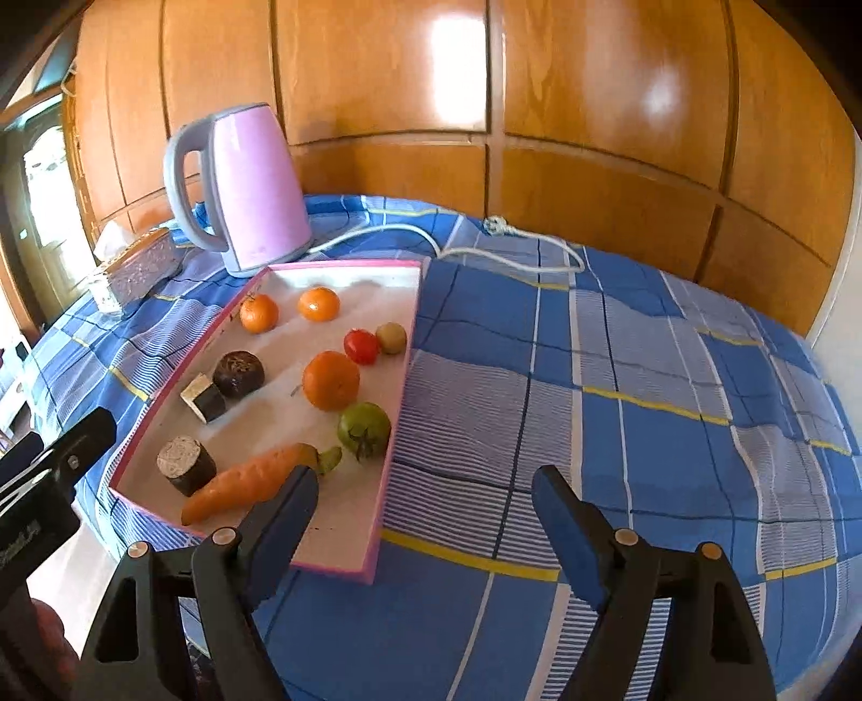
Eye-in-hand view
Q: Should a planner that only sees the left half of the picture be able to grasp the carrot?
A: yes
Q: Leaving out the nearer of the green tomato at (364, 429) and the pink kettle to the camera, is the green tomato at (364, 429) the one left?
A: no
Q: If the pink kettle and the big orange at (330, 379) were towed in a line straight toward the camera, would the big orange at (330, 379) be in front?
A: yes
